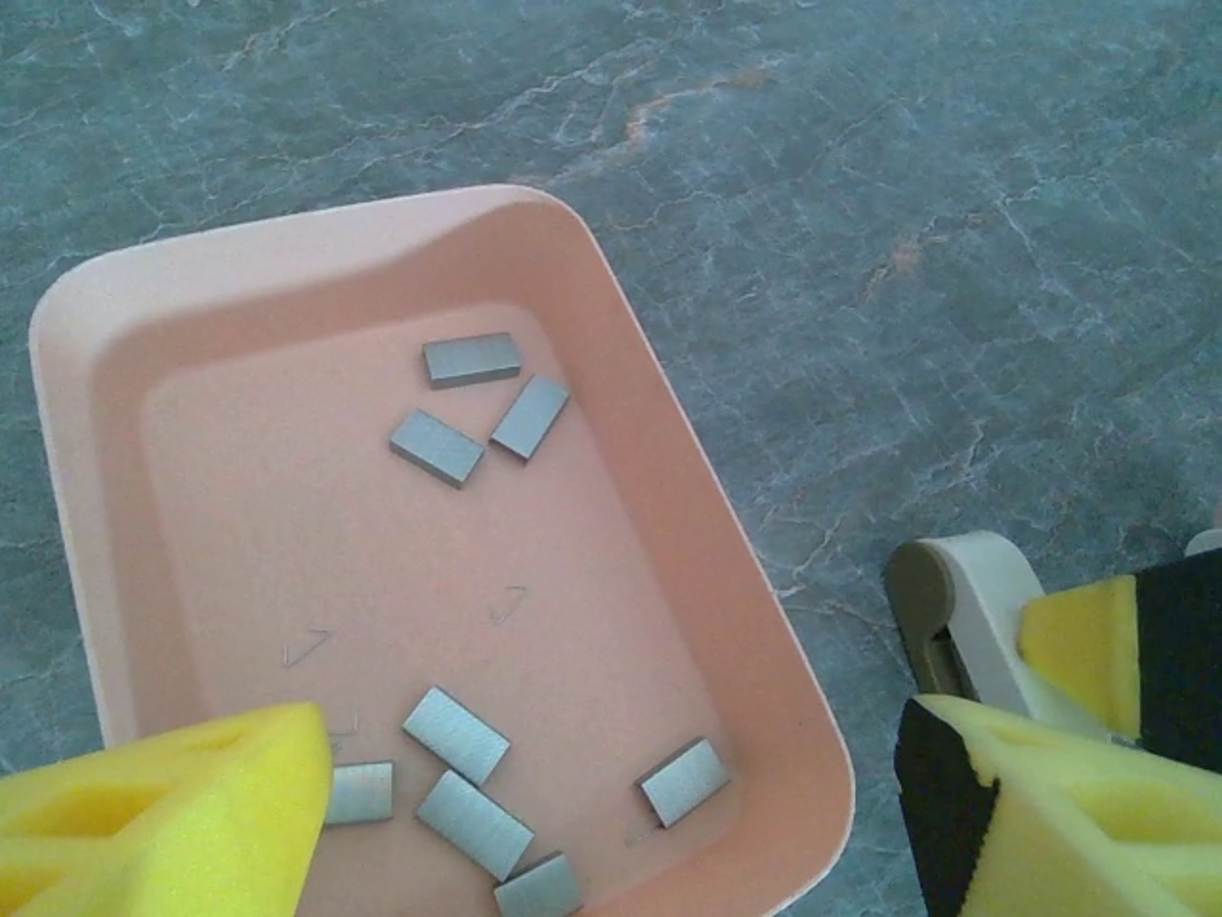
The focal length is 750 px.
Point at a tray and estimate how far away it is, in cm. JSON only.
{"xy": [669, 440], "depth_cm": 18.7}
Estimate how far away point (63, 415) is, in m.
0.156
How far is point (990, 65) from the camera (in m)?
0.352
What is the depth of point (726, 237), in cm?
27.0
